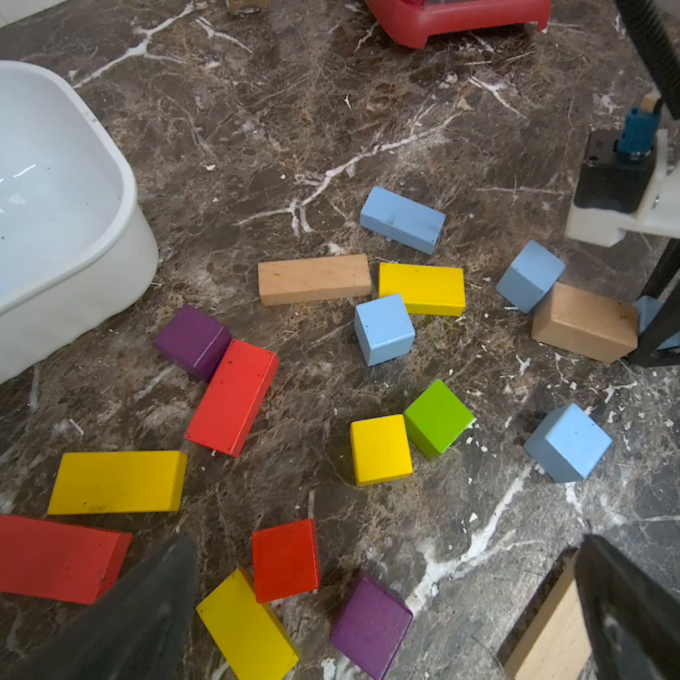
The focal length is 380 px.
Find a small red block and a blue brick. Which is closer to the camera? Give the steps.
Small red block: at (52, 560), depth ~ 18.4 cm
Blue brick: at (392, 216), depth ~ 28.5 cm
Comparison: 18.4 < 28.5
Answer: small red block
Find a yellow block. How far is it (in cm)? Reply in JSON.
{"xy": [117, 480], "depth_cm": 20.0}
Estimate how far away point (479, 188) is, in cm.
32.4
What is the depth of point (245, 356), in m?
0.233
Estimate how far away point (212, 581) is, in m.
0.200
